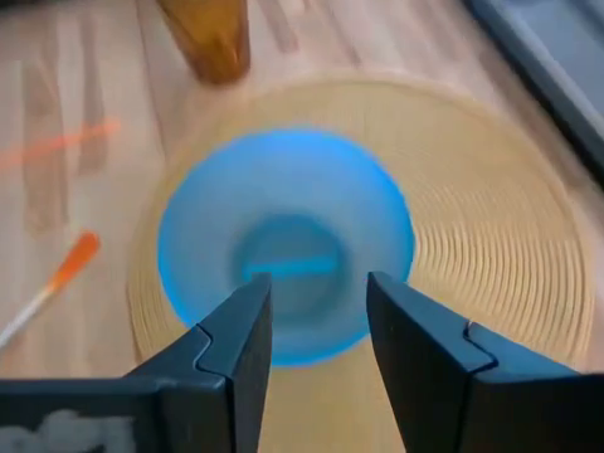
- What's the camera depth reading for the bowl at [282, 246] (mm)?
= 345
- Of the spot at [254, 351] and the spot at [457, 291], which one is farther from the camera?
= spot at [457, 291]
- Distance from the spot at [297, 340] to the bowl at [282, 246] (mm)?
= 80
